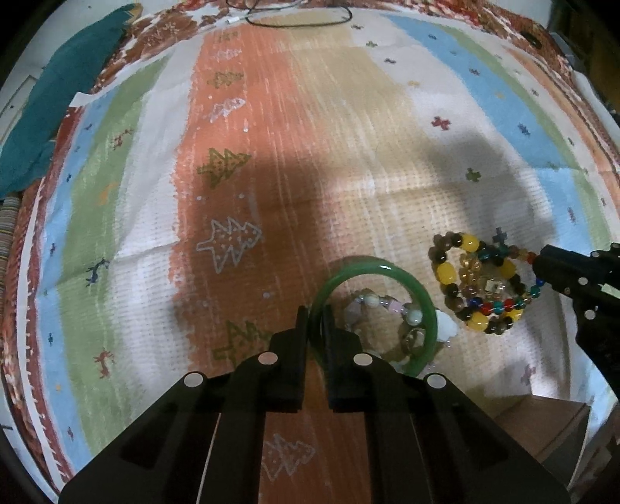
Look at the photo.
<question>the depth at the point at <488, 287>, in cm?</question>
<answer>Close to 13.2 cm.</answer>
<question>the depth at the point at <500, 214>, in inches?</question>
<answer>Close to 5.6 in.</answer>
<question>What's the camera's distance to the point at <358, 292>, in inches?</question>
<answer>5.3 in or so.</answer>
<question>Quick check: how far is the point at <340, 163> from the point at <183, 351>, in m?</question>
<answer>Looks like 0.164 m.</answer>
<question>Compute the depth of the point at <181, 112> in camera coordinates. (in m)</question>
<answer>Maybe 0.184 m.</answer>
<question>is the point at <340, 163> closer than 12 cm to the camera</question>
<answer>No.</answer>
